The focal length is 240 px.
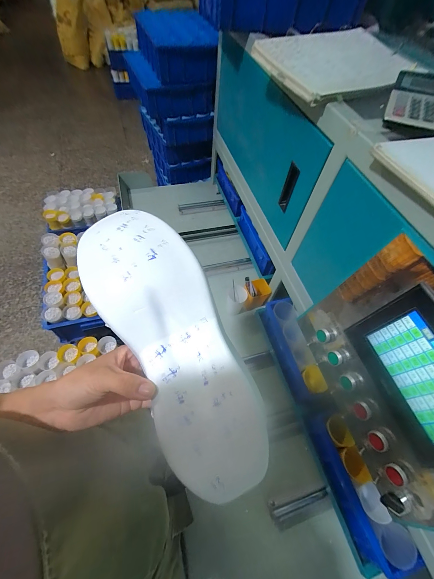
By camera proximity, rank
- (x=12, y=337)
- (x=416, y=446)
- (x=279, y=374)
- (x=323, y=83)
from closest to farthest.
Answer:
(x=416, y=446) < (x=323, y=83) < (x=279, y=374) < (x=12, y=337)

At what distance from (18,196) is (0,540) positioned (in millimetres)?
2084

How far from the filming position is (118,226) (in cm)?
27.0

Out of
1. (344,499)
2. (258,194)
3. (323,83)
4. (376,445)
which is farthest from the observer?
(258,194)

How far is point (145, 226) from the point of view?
0.270 metres

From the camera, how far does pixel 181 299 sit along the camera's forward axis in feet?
0.843

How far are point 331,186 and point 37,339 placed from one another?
1.443 meters

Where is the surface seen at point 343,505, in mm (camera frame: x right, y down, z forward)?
(279, 475, 536)

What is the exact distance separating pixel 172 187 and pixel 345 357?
103.3cm

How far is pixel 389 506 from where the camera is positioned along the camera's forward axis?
0.354 meters

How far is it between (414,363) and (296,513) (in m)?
0.505

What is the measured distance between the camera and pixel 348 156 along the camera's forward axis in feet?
1.326

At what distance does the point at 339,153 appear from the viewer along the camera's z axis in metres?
0.412

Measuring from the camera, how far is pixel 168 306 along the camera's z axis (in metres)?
0.256

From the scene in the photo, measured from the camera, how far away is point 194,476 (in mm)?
212

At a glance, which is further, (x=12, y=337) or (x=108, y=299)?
(x=12, y=337)

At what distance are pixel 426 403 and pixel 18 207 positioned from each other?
85.67 inches

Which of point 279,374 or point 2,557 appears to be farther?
point 279,374

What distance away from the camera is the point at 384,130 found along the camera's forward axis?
38.2cm

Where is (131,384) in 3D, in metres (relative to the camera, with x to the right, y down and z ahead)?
(-0.079, 0.089, 0.228)

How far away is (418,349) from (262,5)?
76.6 cm

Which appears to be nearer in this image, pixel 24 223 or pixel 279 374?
pixel 279 374

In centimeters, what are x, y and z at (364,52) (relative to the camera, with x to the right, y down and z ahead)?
(29.5, -47.5, 48.7)
